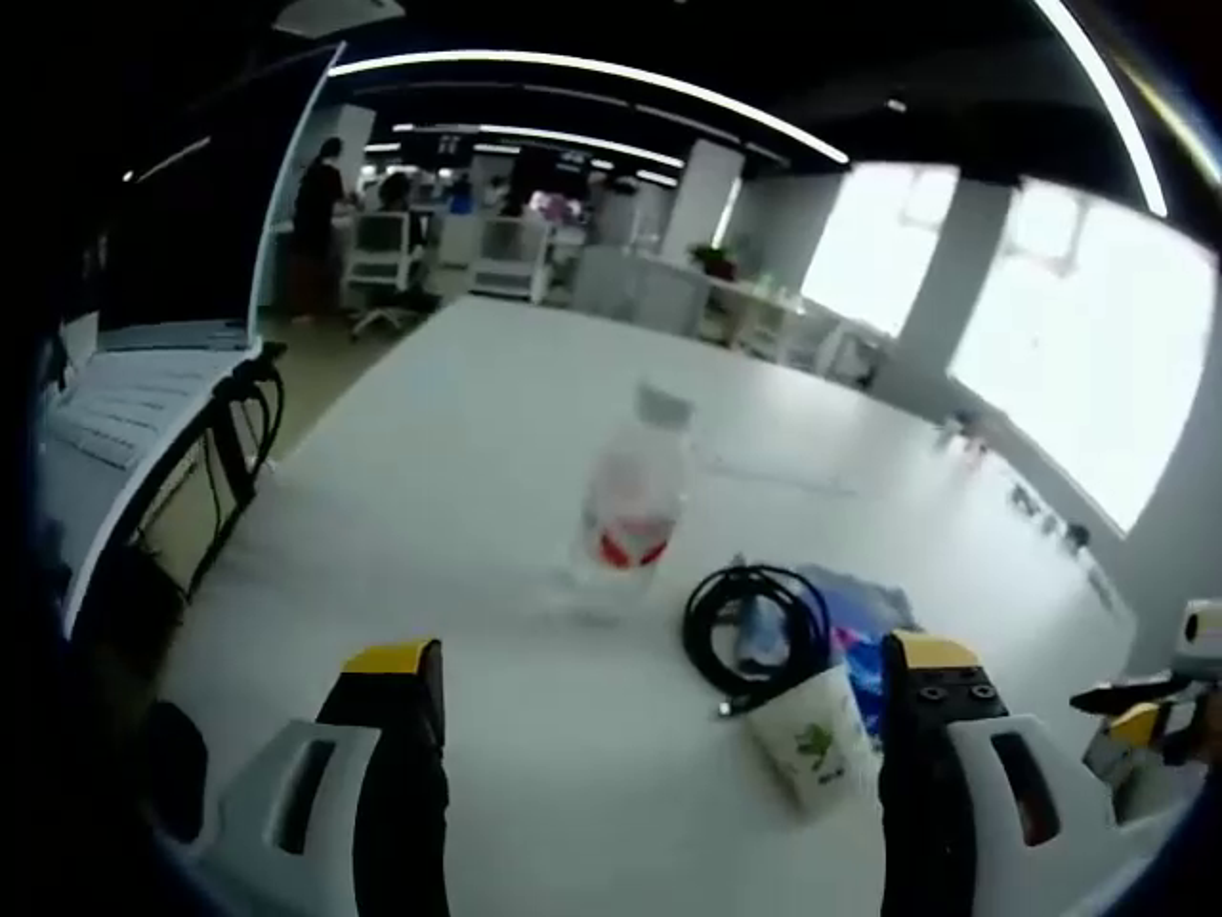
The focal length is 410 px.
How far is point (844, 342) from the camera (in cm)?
273.3
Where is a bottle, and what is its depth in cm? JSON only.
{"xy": [634, 495], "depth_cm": 22.4}
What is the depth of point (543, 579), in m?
0.304
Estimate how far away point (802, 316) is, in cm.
283.6
